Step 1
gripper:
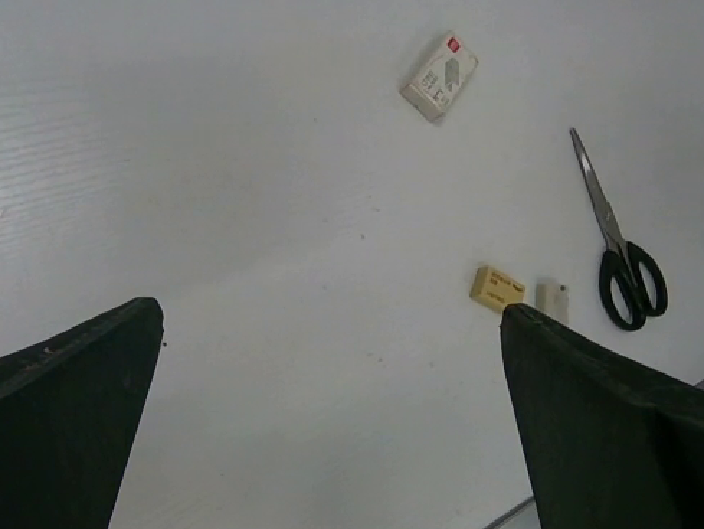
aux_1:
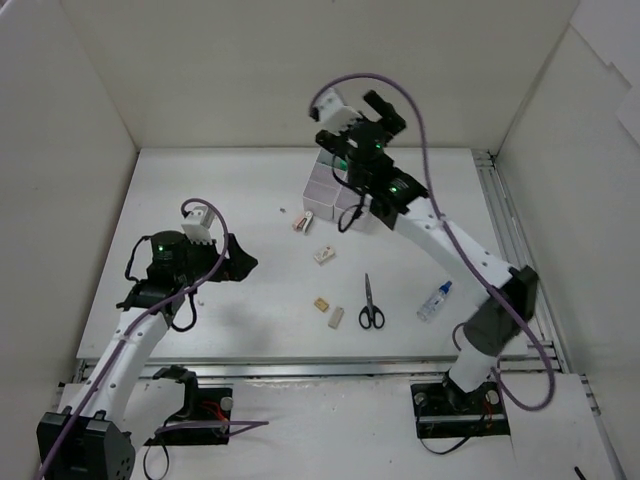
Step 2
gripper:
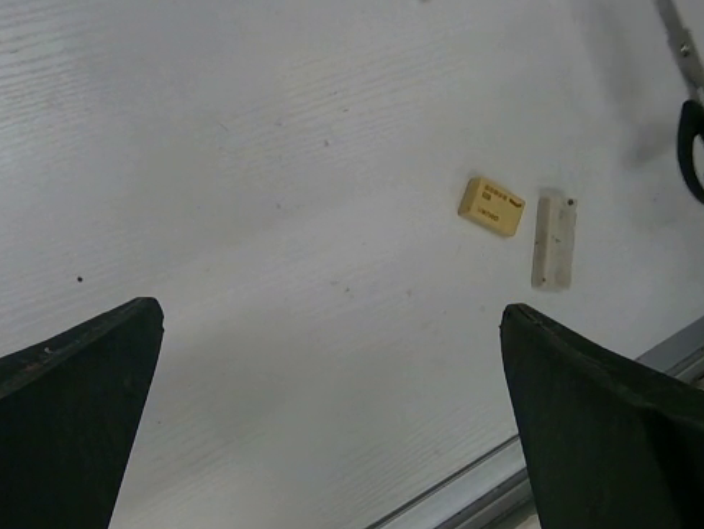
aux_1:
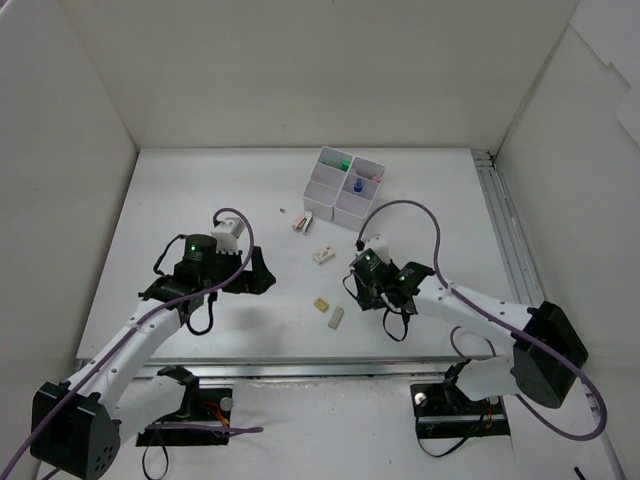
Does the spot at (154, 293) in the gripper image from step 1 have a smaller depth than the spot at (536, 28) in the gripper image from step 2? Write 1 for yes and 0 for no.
1
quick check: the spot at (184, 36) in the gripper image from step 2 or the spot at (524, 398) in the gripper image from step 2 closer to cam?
The spot at (524, 398) in the gripper image from step 2.
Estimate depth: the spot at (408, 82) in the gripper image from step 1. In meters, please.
0.361m.
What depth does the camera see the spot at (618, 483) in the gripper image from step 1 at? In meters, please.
0.086m.
